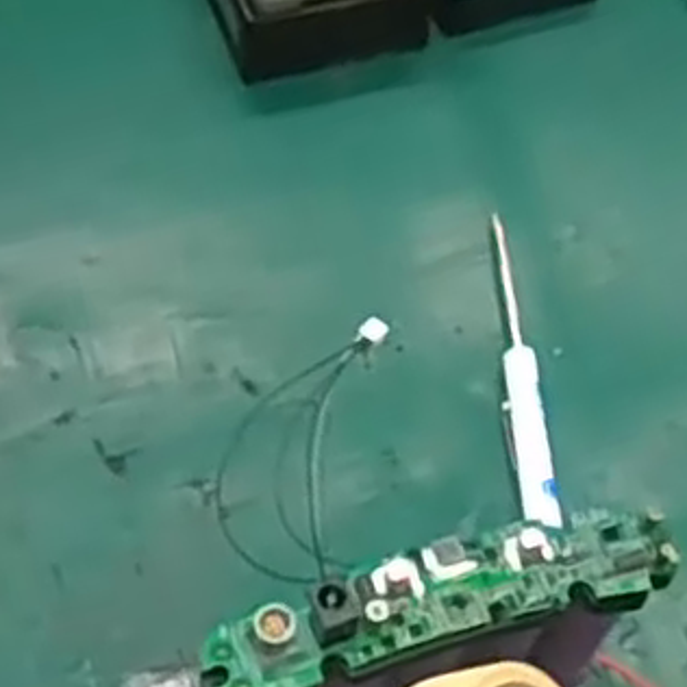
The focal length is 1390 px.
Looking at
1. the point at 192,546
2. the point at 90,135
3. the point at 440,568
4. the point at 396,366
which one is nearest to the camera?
the point at 440,568

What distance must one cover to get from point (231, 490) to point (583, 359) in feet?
0.43

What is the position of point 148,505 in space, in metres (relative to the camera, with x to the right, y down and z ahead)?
(-0.061, 0.051, 0.436)

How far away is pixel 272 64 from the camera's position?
0.55m

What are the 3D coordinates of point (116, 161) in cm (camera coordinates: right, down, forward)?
(-8.4, -6.7, 51.5)

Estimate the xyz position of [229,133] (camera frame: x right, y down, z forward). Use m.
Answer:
(-0.043, -0.079, 0.526)

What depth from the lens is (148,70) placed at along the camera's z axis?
54.1 centimetres

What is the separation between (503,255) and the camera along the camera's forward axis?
49.9cm

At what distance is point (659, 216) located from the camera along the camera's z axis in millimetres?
521

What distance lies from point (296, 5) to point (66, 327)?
153mm

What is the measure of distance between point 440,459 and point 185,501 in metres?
0.08

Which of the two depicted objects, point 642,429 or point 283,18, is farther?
point 283,18

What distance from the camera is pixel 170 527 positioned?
43.2cm

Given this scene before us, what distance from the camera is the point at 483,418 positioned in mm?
460

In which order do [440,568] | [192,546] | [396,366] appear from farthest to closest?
[396,366], [192,546], [440,568]

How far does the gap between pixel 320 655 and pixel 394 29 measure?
30.5 centimetres

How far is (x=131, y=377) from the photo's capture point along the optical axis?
460 millimetres

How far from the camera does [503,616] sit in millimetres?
336

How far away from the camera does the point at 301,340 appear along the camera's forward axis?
474 mm

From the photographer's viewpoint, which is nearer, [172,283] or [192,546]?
[192,546]

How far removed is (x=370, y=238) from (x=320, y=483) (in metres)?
0.10

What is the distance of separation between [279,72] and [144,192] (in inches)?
3.13

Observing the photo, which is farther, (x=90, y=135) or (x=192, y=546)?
(x=90, y=135)
